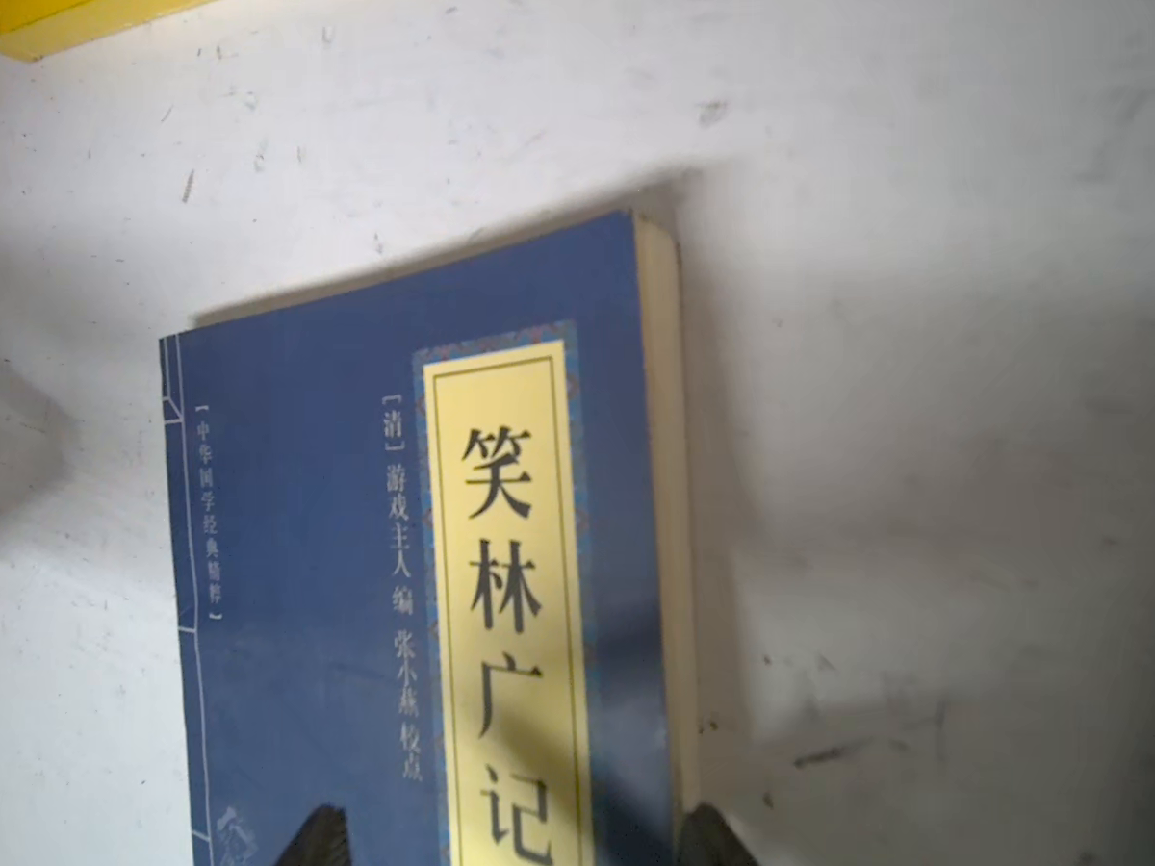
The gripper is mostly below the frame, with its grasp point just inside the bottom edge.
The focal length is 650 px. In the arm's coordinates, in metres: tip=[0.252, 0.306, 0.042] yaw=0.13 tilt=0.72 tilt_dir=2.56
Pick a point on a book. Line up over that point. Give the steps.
Book: at (424, 435)
Where the gripper would land: (554, 795)
Offset right in the picture ≈ -0.025 m
Offset up in the picture ≈ 0.055 m
Picture right, in the arm's axes = (cos(yaw), sin(yaw)) = (cos(0.13), sin(0.13)) = (0.992, 0.130)
Picture up, in the arm's axes = (-sin(yaw), cos(yaw)) = (-0.130, 0.992)
Move = offset right × picture right + offset up × picture up = -0.025 × (0.992, 0.130) + 0.055 × (-0.130, 0.992) = (-0.032, 0.051) m
Goal = tip + move = (0.252, 0.306) + (-0.032, 0.051) = (0.220, 0.357) m
Length of the move = √((-0.032)² + 0.051²) = 0.060 m
Already lined up (within 0.02 m)? 0.060 ≥ 0.02, so no
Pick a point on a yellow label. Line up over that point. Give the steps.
Yellow label: at (501, 474)
Where the gripper would land: (554, 795)
Offset right in the picture ≈ -0.009 m
Offset up in the picture ≈ 0.049 m
Picture right, in the arm's axes = (cos(yaw), sin(yaw)) = (cos(0.13), sin(0.13)) = (0.992, 0.130)
Picture up, in the arm's axes = (-sin(yaw), cos(yaw)) = (-0.130, 0.992)
Move = offset right × picture right + offset up × picture up = -0.009 × (0.992, 0.130) + 0.049 × (-0.130, 0.992) = (-0.015, 0.047) m
Goal = tip + move = (0.252, 0.306) + (-0.015, 0.047) = (0.237, 0.353) m
Length of the move = √((-0.015)² + 0.047²) = 0.049 m
Already lined up (within 0.02 m)? 0.049 ≥ 0.02, so no
